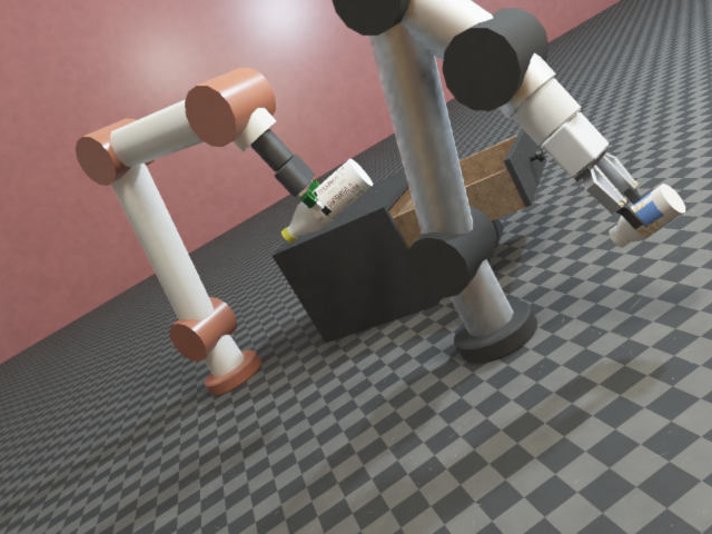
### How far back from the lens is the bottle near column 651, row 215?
0.81 m

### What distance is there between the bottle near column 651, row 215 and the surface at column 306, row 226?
0.61 m

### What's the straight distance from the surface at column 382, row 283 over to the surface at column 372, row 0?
0.67 m

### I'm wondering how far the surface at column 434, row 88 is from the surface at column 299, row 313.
1.06 m

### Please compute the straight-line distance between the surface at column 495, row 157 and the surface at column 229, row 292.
1.51 m

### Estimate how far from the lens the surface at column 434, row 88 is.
0.89 m

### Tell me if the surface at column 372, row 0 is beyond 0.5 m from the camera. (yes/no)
yes

